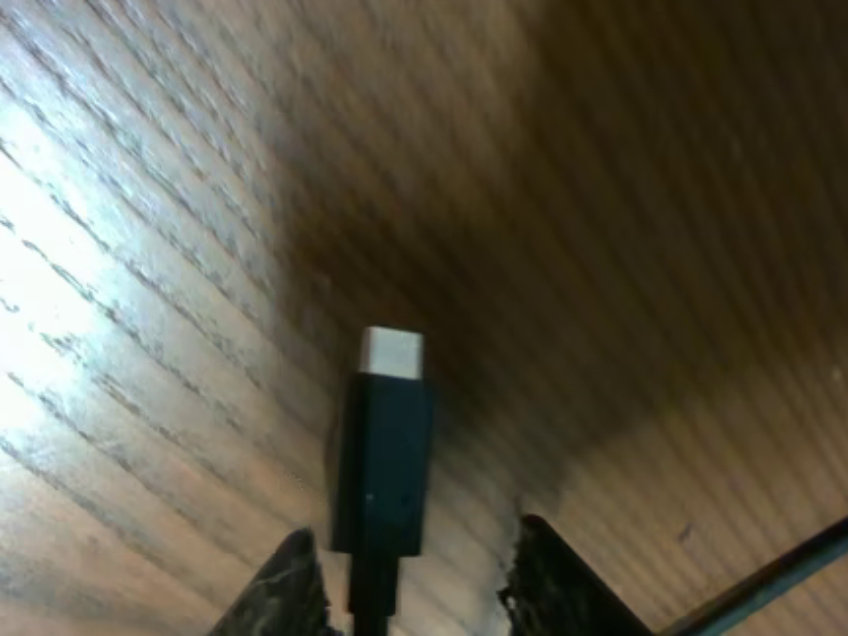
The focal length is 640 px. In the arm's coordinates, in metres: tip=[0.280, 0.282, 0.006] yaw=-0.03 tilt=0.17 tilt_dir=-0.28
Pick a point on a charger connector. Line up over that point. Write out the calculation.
Charger connector: pixel (384, 459)
Going straight down, the gripper lands at: (394, 572)
Gap right in the image ≈ -0.001 m
Gap up in the image ≈ 0.019 m
Image right, in the arm's axes = (cos(yaw), sin(yaw)) = (cos(-0.03), sin(-0.03)) = (1.000, -0.030)
Image up, in the arm's axes = (-sin(yaw), cos(yaw)) = (0.030, 1.000)
Move = gap right × image right + gap up × image up = -0.001 × (1.000, -0.030) + 0.019 × (0.030, 1.000) = (0.000, 0.019) m
Target = tip + move = (0.280, 0.282) + (0.000, 0.019) = (0.280, 0.301) m
Length of the move = √(0.000² + 0.019²) = 0.019 m
Lined up to begin with (within 0.02 m)? 0.019 < 0.02, so yes
